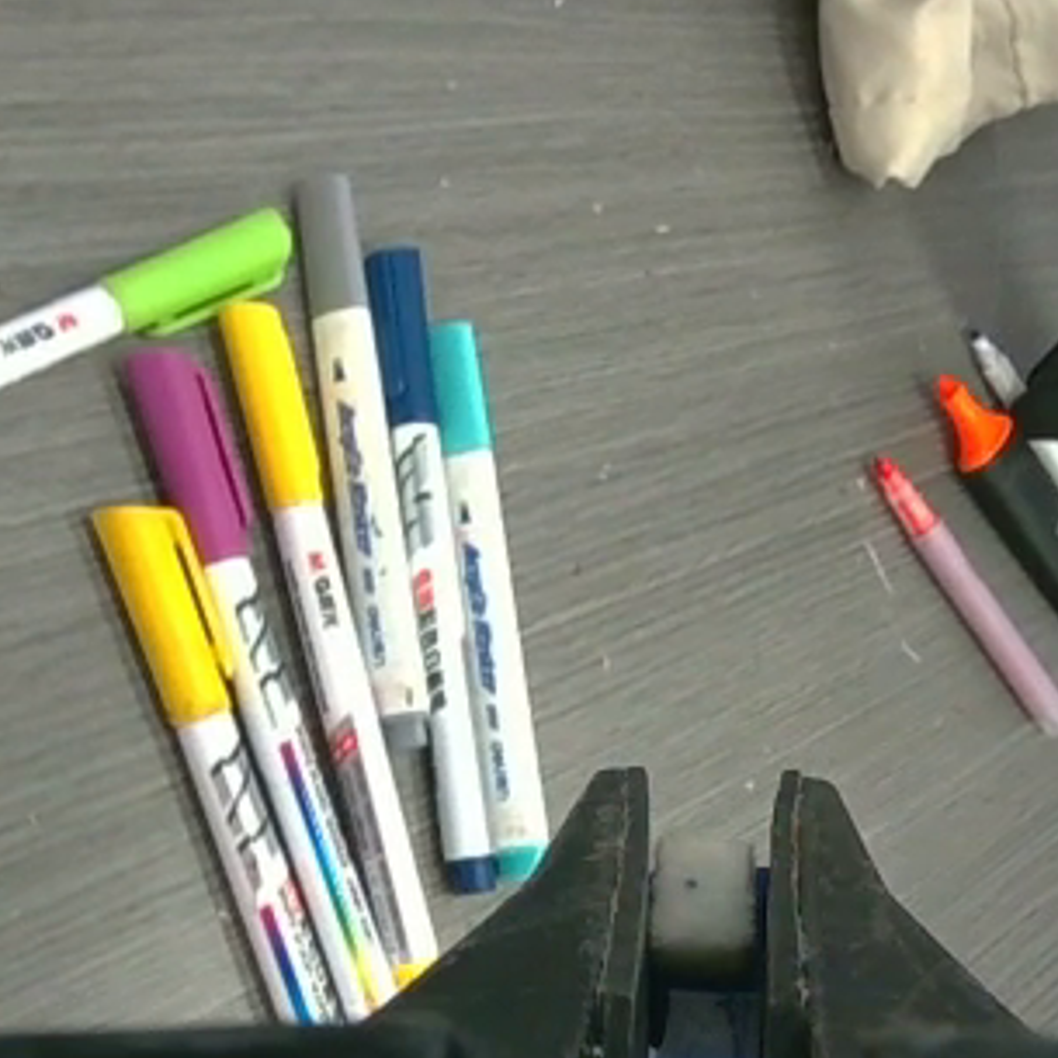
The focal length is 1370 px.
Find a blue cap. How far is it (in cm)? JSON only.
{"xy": [459, 393], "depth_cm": 29.8}
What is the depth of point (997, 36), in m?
0.45
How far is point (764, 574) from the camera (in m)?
0.36
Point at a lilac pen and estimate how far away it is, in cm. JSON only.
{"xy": [938, 549], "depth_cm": 40.1}
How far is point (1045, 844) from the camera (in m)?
0.42
